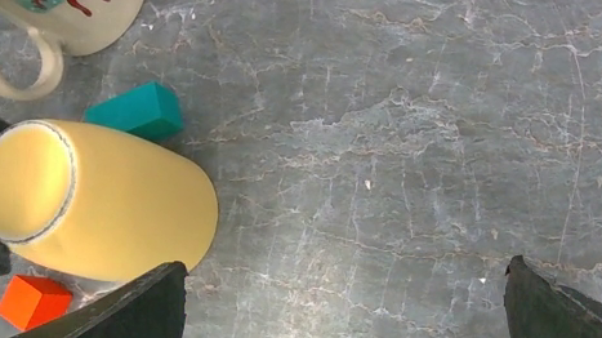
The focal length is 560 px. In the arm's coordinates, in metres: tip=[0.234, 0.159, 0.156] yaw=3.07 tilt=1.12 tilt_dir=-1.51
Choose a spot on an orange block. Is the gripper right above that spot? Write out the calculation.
Orange block: at (36, 299)
Going straight down, the gripper lands at: (422, 301)
Gap right in the image ≈ -0.221 m
Gap up in the image ≈ 0.003 m
Image right, in the arm's axes = (cos(yaw), sin(yaw)) = (cos(3.07), sin(3.07)) = (-0.997, 0.072)
Image up, in the arm's axes = (-sin(yaw), cos(yaw)) = (-0.072, -0.997)
Move = gap right × image right + gap up × image up = -0.221 × (-0.997, 0.072) + 0.003 × (-0.072, -0.997) = (0.220, -0.019) m
New position = tip + move = (0.234, 0.159) + (0.220, -0.019) = (0.454, 0.140) m
Length of the move = √(0.220² + (-0.019)²) = 0.221 m
Lined up (within 0.02 m)? 0.221 ≥ 0.02, so no
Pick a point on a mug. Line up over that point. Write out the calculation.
Mug: at (97, 203)
Going straight down, the gripper lands at: (422, 301)
Gap right in the image ≈ -0.128 m
Gap up in the image ≈ 0.040 m
Image right, in the arm's axes = (cos(yaw), sin(yaw)) = (cos(3.07), sin(3.07)) = (-0.997, 0.072)
Image up, in the arm's axes = (-sin(yaw), cos(yaw)) = (-0.072, -0.997)
Move = gap right × image right + gap up × image up = -0.128 × (-0.997, 0.072) + 0.040 × (-0.072, -0.997) = (0.125, -0.049) m
New position = tip + move = (0.234, 0.159) + (0.125, -0.049) = (0.359, 0.110) m
Length of the move = √(0.125² + (-0.049)²) = 0.134 m
Lined up before moving (within 0.02 m)? 0.134 ≥ 0.02, so no
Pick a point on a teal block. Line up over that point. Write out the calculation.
Teal block: at (142, 112)
Going straight down, the gripper lands at: (422, 301)
Gap right in the image ≈ -0.156 m
Gap up in the image ≈ 0.110 m
Image right, in the arm's axes = (cos(yaw), sin(yaw)) = (cos(3.07), sin(3.07)) = (-0.997, 0.072)
Image up, in the arm's axes = (-sin(yaw), cos(yaw)) = (-0.072, -0.997)
Move = gap right × image right + gap up × image up = -0.156 × (-0.997, 0.072) + 0.110 × (-0.072, -0.997) = (0.148, -0.121) m
New position = tip + move = (0.234, 0.159) + (0.148, -0.121) = (0.382, 0.038) m
Length of the move = √(0.148² + (-0.121)²) = 0.191 m
Lined up before moving (within 0.02 m)? 0.191 ≥ 0.02, so no
